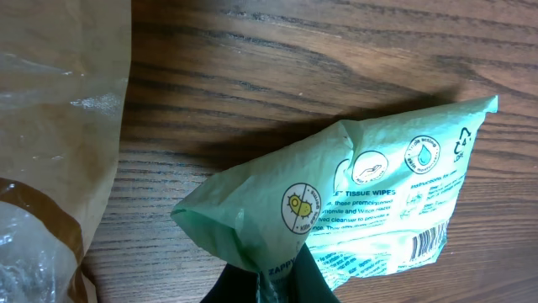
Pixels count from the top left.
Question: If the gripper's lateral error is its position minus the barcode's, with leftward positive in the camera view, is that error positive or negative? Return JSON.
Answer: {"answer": "positive"}

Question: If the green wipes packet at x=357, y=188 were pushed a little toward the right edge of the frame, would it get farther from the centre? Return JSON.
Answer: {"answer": "yes"}

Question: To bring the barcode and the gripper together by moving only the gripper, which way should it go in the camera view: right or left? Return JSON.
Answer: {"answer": "right"}

